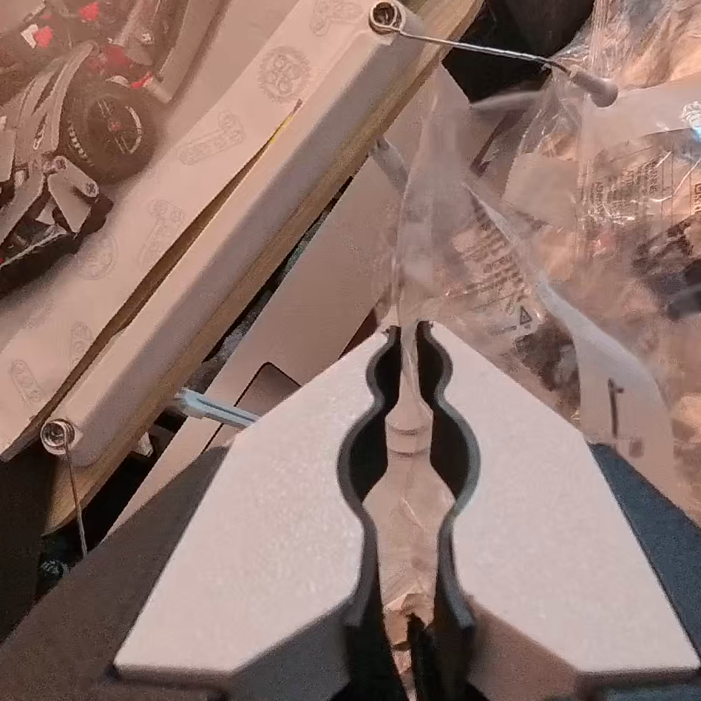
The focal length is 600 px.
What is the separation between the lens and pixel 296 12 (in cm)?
23.2

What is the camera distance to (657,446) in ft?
0.611

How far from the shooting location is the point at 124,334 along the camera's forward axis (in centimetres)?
22.6

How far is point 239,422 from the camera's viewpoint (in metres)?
0.304

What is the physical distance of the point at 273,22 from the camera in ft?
0.765

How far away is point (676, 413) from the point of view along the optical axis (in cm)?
24.1

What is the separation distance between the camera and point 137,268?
8.87 inches
